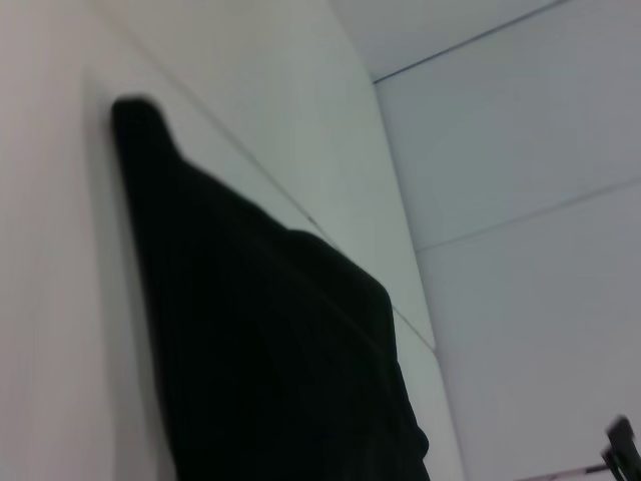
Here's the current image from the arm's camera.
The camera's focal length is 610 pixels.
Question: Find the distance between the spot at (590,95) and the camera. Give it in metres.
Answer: Roughly 0.997 m.

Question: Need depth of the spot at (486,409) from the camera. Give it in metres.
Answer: Roughly 0.891 m.

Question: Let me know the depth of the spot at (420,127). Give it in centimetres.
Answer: Roughly 112.5 cm.

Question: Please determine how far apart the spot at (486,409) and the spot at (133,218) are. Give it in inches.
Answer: Roughly 28.7 in.

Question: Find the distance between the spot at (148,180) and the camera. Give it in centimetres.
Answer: Roughly 30.2 cm.

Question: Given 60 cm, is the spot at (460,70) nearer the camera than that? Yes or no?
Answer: No.

